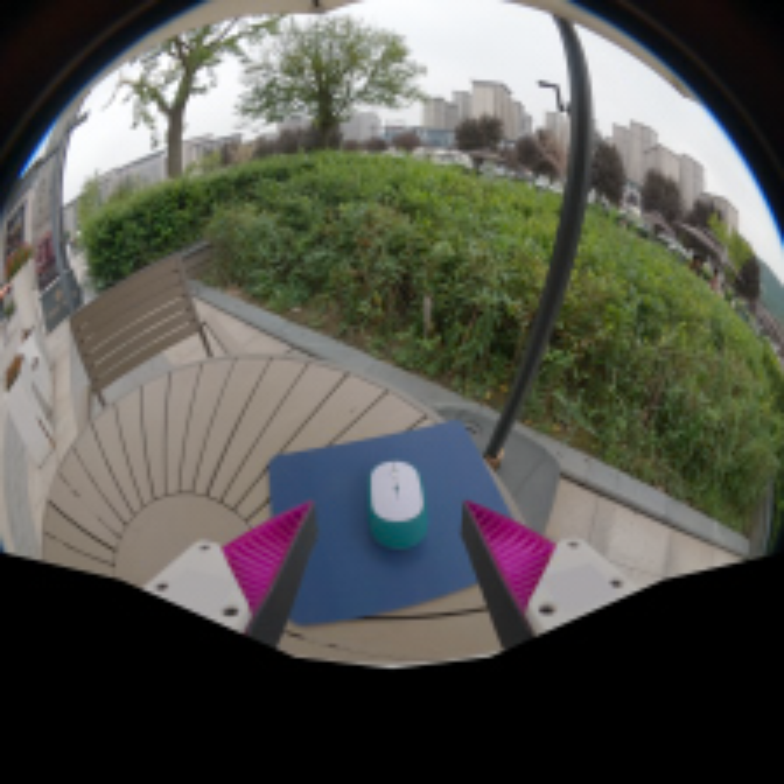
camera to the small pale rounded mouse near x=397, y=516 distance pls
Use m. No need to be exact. 0.27
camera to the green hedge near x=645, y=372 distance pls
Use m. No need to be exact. 1.09
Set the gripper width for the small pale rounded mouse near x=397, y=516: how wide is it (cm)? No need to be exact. 5
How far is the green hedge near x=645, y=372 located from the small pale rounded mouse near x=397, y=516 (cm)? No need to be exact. 149
